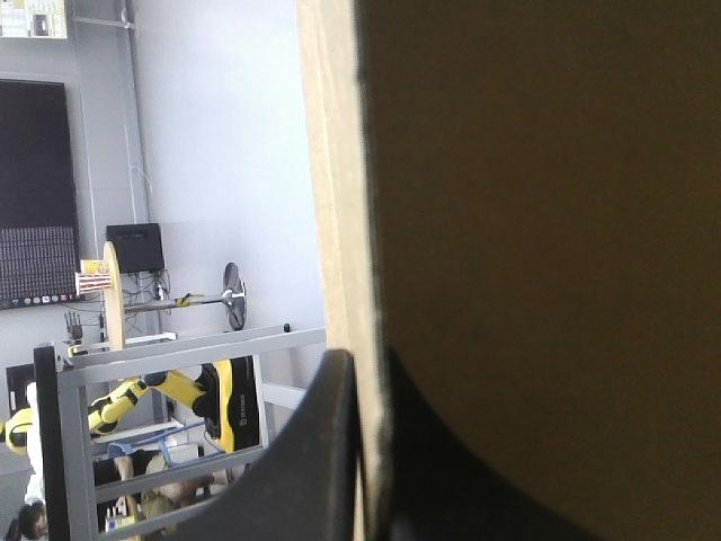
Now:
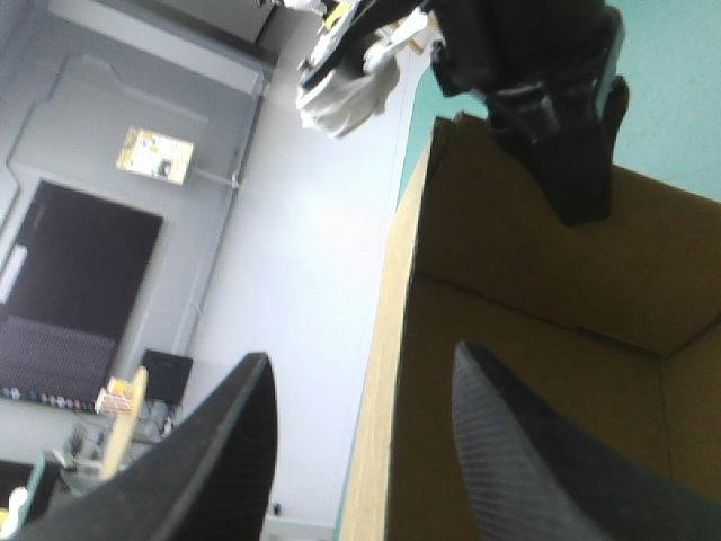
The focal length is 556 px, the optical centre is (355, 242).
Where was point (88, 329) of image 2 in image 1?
[38, 224]
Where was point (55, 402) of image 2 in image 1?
[40, 301]
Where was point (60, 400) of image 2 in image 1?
[44, 299]
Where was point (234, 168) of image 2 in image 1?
[120, 5]
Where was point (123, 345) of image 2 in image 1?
[81, 228]
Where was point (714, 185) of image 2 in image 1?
out of view
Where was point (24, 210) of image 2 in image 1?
out of view
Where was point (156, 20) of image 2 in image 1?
out of view
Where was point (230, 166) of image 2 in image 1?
[114, 3]
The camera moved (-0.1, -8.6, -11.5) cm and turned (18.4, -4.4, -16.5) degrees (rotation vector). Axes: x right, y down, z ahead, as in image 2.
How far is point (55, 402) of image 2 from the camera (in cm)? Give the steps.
Same point in image 1: (40, 301)
Lens distortion: small
Corrected for the turn = (40, 301) rotated by (-18.4, 4.4, 16.5) degrees = (47, 393)
Disparity in y = 393 − 402 = -9 px, too small to triangulate
Estimated depth ≈ 406.7 cm
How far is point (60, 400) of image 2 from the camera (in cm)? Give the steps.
Same point in image 1: (44, 299)
Lens distortion: small
Corrected for the turn = (44, 299) rotated by (-18.4, 4.4, 16.5) degrees = (52, 392)
Disparity in x = 52 − 60 = -8 px, too small to triangulate
Estimated depth ≈ 408.9 cm
